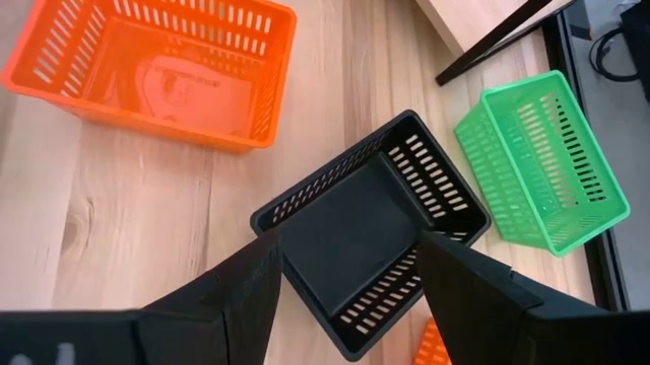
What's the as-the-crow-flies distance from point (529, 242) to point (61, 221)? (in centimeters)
Roughly 36.8 centimeters in a straight line.
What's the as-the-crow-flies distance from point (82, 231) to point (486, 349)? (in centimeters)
Roughly 25.0 centimeters in a straight line.
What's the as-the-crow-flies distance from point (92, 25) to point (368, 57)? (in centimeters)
Roughly 23.2 centimeters in a straight line.
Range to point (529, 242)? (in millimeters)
The depth is 291 millimeters.
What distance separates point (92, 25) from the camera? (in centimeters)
Roughly 24.3 centimeters.
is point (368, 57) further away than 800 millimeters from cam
No
